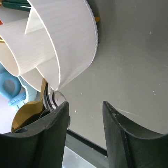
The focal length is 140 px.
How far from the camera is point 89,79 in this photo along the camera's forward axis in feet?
0.918

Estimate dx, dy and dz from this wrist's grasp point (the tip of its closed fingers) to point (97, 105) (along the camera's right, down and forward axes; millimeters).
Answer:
(30, 28, 160)

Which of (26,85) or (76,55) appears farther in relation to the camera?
(26,85)

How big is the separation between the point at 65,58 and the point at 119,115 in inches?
3.32

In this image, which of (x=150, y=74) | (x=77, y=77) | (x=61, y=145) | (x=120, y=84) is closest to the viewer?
(x=61, y=145)

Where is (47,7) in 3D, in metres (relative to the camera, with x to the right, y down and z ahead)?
(-0.036, -0.074, 0.134)

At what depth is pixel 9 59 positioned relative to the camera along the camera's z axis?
0.646 ft

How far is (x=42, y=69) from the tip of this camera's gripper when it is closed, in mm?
85

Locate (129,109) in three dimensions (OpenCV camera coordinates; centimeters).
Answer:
(8.3, 4.6, 25.0)

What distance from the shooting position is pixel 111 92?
0.258 m

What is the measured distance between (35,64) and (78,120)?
0.281m

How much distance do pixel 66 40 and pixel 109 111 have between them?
86 mm

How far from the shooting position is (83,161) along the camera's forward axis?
58.4 cm

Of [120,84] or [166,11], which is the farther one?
[120,84]

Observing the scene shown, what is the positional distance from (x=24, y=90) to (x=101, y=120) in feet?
1.277

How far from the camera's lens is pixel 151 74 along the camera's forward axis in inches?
7.31

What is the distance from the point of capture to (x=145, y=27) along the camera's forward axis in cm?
16.1

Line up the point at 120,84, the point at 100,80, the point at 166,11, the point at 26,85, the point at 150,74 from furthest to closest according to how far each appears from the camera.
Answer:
the point at 26,85
the point at 100,80
the point at 120,84
the point at 150,74
the point at 166,11

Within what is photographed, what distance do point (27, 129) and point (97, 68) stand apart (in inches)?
7.41

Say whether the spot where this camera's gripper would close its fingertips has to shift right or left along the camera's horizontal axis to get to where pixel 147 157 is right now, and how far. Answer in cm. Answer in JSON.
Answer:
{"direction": "right", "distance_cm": 2.1}

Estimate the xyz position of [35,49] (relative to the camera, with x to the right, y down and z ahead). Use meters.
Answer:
(-0.058, -0.041, 0.166)

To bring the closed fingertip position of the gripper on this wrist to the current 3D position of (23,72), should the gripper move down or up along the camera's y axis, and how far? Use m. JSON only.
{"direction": "up", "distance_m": 0.036}

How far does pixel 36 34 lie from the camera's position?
0.169 meters

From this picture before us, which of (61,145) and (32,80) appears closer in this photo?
(61,145)

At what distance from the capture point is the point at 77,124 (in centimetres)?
43.4

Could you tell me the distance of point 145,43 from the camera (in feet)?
0.559

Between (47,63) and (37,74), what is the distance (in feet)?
0.196
